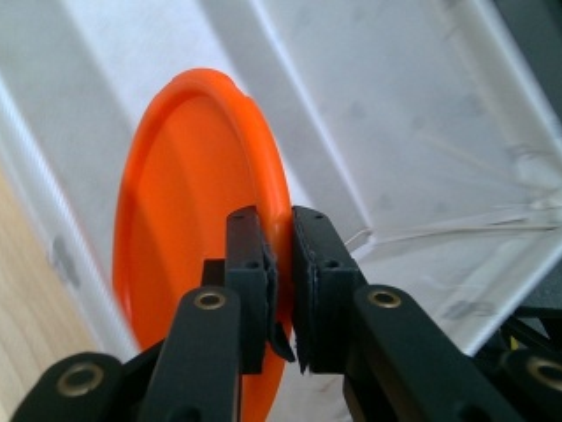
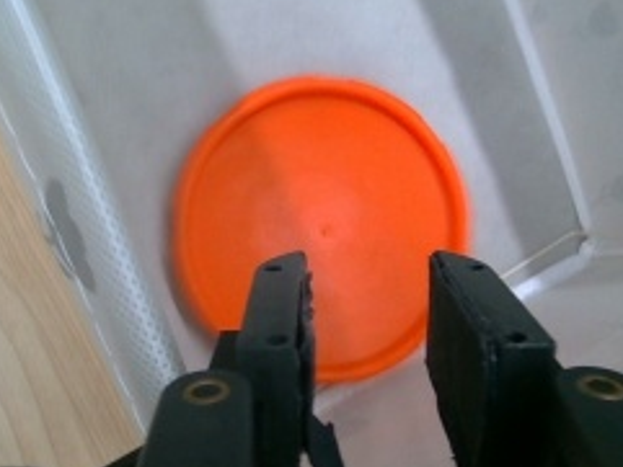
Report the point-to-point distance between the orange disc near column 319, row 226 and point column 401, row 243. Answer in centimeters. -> 4.6 cm.
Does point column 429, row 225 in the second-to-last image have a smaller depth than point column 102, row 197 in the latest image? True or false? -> False.
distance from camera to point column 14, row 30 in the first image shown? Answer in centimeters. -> 28.6 cm.
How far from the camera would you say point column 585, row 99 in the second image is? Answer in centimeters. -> 32.2 cm.
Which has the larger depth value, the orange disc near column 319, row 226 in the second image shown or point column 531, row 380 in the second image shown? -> The orange disc near column 319, row 226 in the second image shown.
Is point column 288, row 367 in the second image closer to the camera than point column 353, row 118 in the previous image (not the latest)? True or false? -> True.
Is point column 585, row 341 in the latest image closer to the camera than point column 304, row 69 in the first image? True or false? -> True.
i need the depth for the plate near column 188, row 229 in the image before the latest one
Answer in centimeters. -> 19.2 cm.
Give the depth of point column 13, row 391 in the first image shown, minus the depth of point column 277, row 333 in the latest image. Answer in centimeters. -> 16.9 cm.
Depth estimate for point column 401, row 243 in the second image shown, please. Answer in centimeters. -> 29.8 cm.
